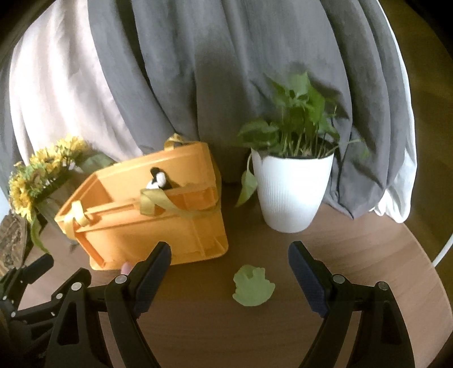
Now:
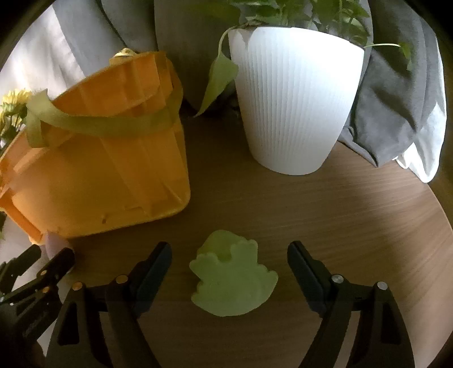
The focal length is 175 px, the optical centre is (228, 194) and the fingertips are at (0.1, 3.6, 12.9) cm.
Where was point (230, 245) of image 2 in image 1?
[252, 270]
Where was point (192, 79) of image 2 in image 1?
[224, 163]
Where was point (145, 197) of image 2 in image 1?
[202, 246]
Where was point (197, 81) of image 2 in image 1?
[227, 165]
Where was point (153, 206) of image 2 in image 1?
[206, 251]
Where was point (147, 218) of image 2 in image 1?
[203, 258]
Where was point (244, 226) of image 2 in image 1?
[259, 263]
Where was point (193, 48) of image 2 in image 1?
[225, 142]
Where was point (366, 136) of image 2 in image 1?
[346, 198]
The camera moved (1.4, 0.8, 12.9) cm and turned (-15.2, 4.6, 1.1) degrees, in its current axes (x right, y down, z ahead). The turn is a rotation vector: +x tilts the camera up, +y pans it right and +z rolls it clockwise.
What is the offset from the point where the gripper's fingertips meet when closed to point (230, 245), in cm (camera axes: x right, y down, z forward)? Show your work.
Same point in image 1: (252, 270)
Lens distortion: too large to triangulate
Depth ≈ 11.1 cm
Right of the camera = (x - centre x) · depth / focal length = (230 - 228) · 11.1 / 175 = 0.1 cm
Down from the camera = (y - centre y) · depth / focal length = (245 - 194) · 11.1 / 175 = 3.2 cm
From the fingertips = (right, down, depth) - fingertips = (0.1, 3.2, 11.1) - (0.1, 3.6, 12.9) = (0.0, -0.4, -1.8) cm
Would the fingertips close on that exact spot? yes
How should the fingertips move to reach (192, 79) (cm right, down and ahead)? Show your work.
Same point in image 1: (224, 163)
Lens distortion: too large to triangulate
Depth ≈ 22.5 cm
Right of the camera ≈ -5.7 cm
Down from the camera ≈ -18.0 cm
From the fingertips = (right, down, depth) - fingertips = (-5.7, -18.0, 22.5) - (0.1, 3.6, 12.9) = (-5.8, -21.6, 9.6) cm
Would the fingertips close on that exact spot? no
